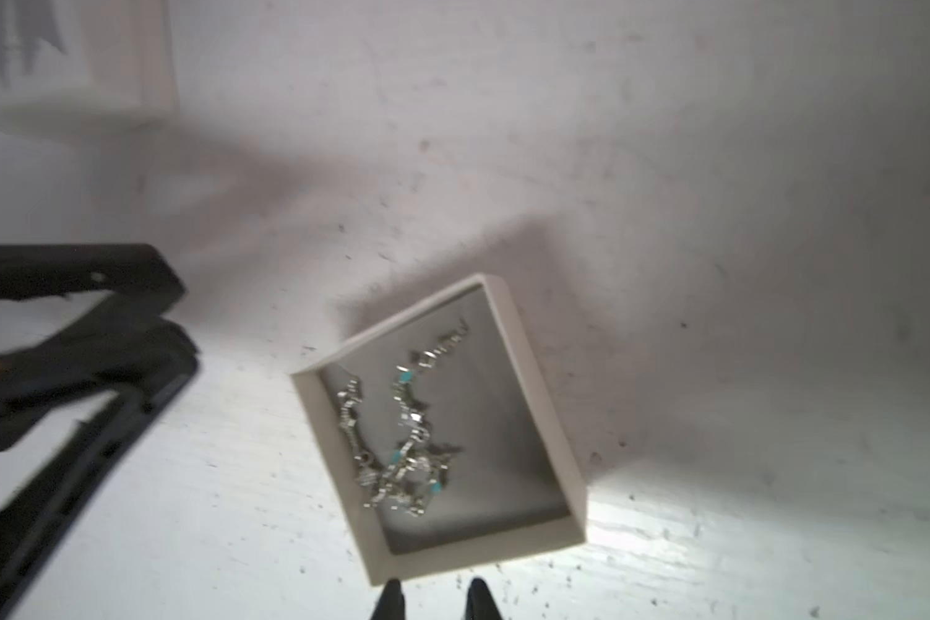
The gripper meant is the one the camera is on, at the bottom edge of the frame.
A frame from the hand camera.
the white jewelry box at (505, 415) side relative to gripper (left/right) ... Right
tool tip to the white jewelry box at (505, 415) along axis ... 43 millimetres
